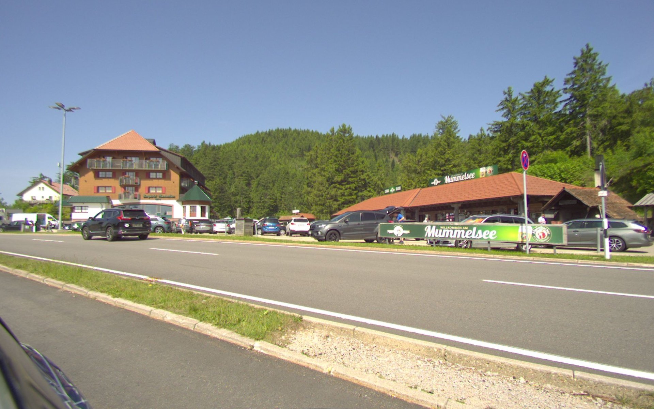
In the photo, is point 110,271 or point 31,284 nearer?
point 31,284

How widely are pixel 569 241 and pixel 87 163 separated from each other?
7569 centimetres

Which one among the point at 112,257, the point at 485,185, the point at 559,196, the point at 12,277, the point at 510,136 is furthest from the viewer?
the point at 510,136

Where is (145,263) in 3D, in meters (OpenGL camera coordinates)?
(-4.81, -1.61, -9.26)

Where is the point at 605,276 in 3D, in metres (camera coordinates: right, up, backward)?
(5.71, -1.44, -6.84)

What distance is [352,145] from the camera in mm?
67228

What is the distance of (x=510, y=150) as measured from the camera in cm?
6104

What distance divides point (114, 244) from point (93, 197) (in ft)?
194

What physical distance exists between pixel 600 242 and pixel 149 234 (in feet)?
67.6

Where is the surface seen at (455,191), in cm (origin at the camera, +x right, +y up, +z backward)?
(1438, 120, -3646)

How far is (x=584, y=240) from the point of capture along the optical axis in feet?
49.9

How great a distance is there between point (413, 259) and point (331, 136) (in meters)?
62.8

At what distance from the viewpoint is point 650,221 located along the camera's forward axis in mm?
20731

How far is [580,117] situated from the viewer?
52.5 metres

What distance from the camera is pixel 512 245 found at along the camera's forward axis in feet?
43.0

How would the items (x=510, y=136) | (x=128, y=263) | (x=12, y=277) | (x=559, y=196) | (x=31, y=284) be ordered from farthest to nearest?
(x=510, y=136) > (x=559, y=196) > (x=128, y=263) > (x=12, y=277) > (x=31, y=284)

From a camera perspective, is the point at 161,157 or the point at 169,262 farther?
the point at 161,157

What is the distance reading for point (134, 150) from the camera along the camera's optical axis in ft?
217

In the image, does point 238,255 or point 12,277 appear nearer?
point 12,277

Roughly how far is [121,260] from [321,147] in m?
67.9

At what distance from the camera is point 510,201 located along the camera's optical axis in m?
28.8

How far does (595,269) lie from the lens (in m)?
7.72

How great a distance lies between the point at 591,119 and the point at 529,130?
8.26 meters
